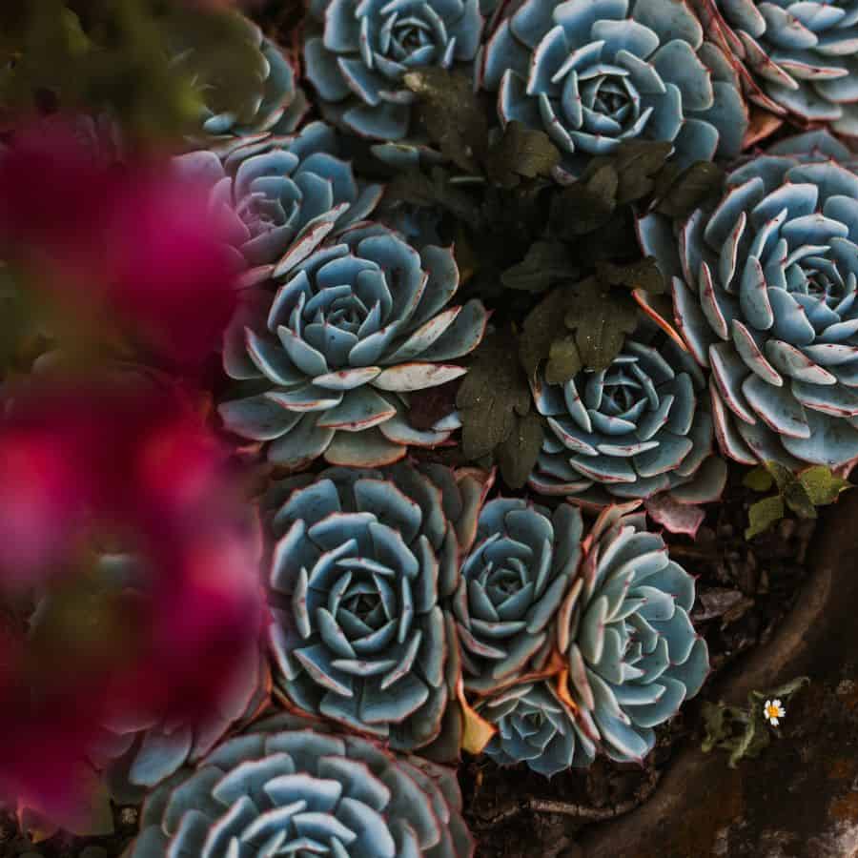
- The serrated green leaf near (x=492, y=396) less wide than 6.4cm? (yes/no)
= yes
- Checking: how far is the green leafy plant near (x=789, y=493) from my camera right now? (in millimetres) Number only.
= 655
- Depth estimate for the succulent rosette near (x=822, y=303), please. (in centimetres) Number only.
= 62.7
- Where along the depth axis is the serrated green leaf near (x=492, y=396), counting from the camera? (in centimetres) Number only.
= 63.9
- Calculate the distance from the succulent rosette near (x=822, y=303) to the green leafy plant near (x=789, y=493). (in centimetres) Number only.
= 8.2
